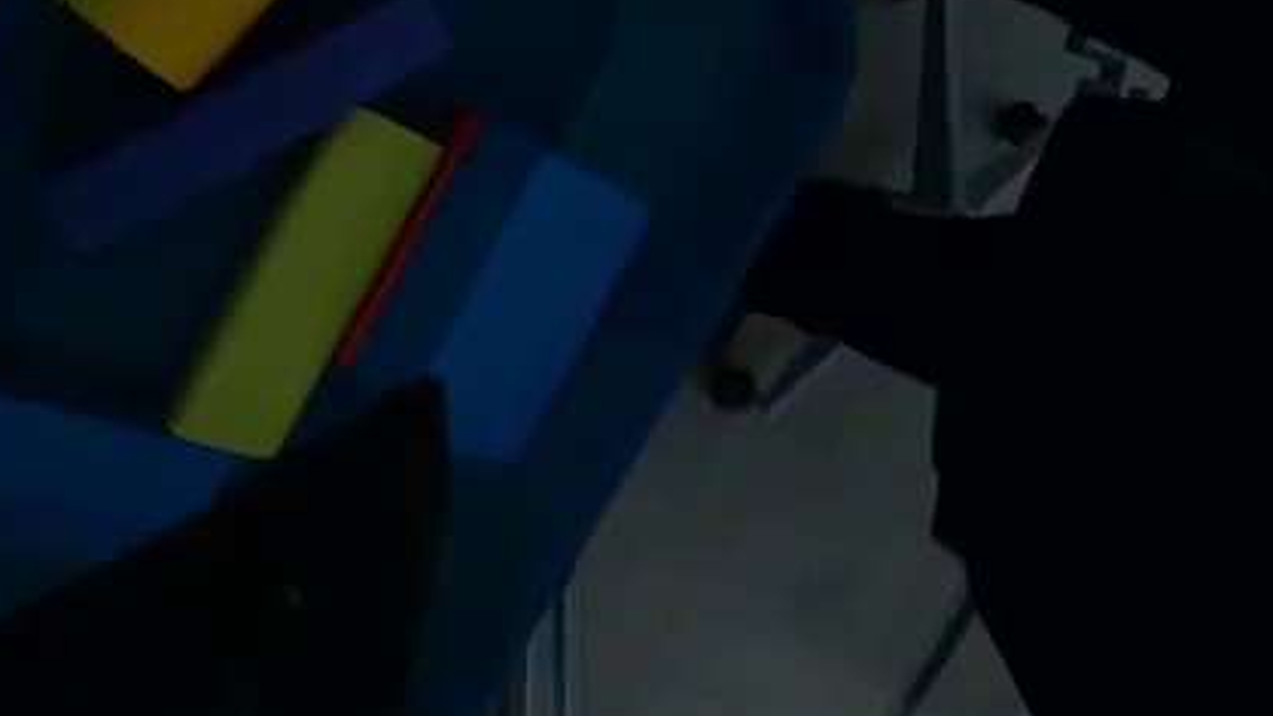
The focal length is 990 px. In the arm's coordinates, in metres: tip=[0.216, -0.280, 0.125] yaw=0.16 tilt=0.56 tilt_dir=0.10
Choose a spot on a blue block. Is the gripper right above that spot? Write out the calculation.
Blue block: pixel (318, 80)
Where the gripper would land: (383, 176)
Offset right in the image: about -0.012 m
Offset up in the image: about 0.021 m
Image right, in the arm's axes = (cos(yaw), sin(yaw)) = (cos(0.16), sin(0.16)) = (0.987, 0.159)
Image up, in the arm's axes = (-sin(yaw), cos(yaw)) = (-0.159, 0.987)
Move = offset right * image right + offset up * image up = -0.012 * (0.987, 0.159) + 0.021 * (-0.159, 0.987) = (-0.015, 0.019) m
Goal = tip + move = (0.216, -0.280) + (-0.015, 0.019) = (0.201, -0.261) m
Distance to move = sqrt((-0.015)^2 + 0.019^2) = 0.024 m
Lined up (within 0.02 m)? 0.024 >= 0.02, so no
